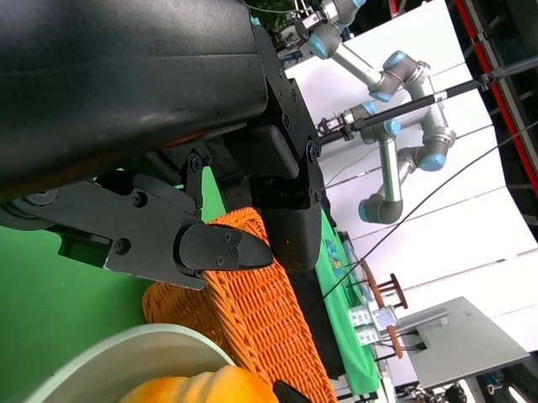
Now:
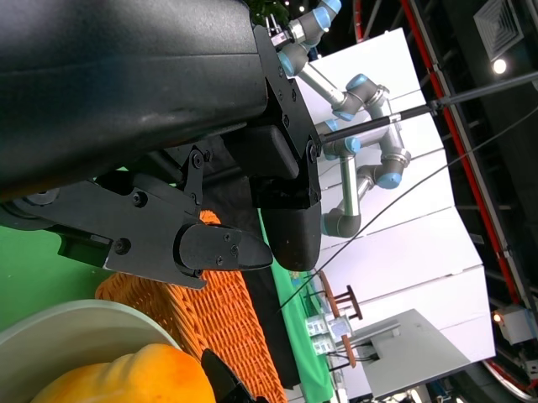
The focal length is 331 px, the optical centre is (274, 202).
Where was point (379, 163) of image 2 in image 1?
[421, 144]
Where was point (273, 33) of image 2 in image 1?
[303, 15]
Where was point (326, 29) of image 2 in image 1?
[360, 6]
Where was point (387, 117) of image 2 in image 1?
[432, 96]
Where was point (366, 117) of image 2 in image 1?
[405, 96]
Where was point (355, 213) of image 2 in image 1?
[396, 198]
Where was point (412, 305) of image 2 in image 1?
[460, 292]
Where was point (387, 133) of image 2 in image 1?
[429, 112]
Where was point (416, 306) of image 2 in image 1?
[465, 293]
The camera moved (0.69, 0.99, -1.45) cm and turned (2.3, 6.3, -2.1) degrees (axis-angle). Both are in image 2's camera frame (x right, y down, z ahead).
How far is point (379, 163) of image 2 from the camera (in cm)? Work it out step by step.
Same point in image 1: (421, 144)
Lens distortion: small
With the camera's turn undone = (421, 144) rotated by (-2.3, -6.3, 2.1) degrees = (380, 164)
Parallax in x = 380 - 379 = 1 px, too small to triangulate
Estimated depth ≈ 179.7 cm
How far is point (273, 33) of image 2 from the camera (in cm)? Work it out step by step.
Same point in image 1: (303, 15)
Lens distortion: small
With the camera's turn undone = (303, 15) rotated by (-2.3, -6.3, 2.1) degrees = (273, 33)
Parallax in x = 273 - 273 = 0 px, too small to triangulate
Estimated depth ≈ 112.3 cm
